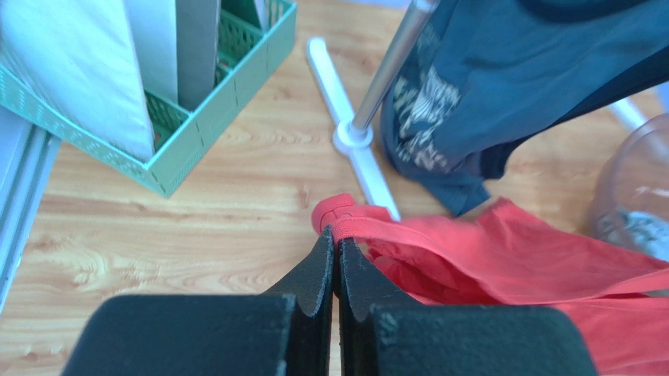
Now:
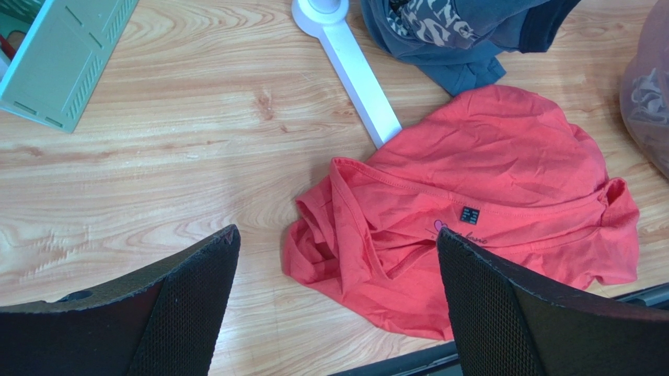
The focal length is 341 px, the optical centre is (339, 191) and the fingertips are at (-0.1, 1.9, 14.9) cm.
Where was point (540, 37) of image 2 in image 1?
[491, 170]
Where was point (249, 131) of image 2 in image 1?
[288, 214]
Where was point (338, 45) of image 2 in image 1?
[363, 163]
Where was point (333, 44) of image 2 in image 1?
[359, 162]
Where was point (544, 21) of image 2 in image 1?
[492, 159]
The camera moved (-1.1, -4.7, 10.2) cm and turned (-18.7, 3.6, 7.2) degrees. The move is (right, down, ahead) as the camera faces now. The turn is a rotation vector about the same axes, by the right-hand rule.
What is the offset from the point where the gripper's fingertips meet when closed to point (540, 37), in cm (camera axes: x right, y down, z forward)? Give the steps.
Same point in image 1: (491, 170)
Lens distortion: small
Corrected for the turn = (491, 170) rotated by (18.7, -3.6, -7.2) degrees = (466, 35)
Disparity in x = 466 - 540 = -74 px
Pixels from centre = 466 - 339 = 127 px
Depth = (focal length * move right - pixels from centre * move ahead) / disparity = (341 * (-1.1) - 127 * 10.2) / (-74) = (-375.1 - 1295.4) / (-74) = -1670.5 / (-74) = 22.6 cm
Right of the camera: about 13.5 cm
Down from the camera: about -10.4 cm
Offset = (right, down, depth) - fingertips = (13.5, -10.4, 22.6) - (-0.1, 1.9, 14.9) = (13.6, -12.3, 7.7) cm
Between the fingers? no
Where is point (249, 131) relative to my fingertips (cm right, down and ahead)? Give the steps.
Same point in image 1: (288, 214)
Lens distortion: small
Corrected for the turn = (288, 214) rotated by (18.7, -3.6, -7.2) degrees = (260, 109)
Disparity in y = 109 - 131 = -22 px
Pixels from centre = 109 - 191 = -82 px
Depth = (focal length * move down - pixels from centre * move ahead) / disparity = (341 * (-4.7) - (-82) * 10.2) / (-22) = (-1602.7 - (-836.4)) / (-22) = -766.3 / (-22) = 34.8 cm
Right of the camera = (x - centre x) * depth / focal length = (249 - 339) * 34.8 / 341 = -9.2 cm
Down from the camera = (y - centre y) * depth / focal length = (131 - 191) * 34.8 / 341 = -6.1 cm
Offset = (right, down, depth) - fingertips = (-9.2, -6.1, 34.8) - (-0.1, 1.9, 14.9) = (-9.1, -8.0, 19.9) cm
Between the fingers? no
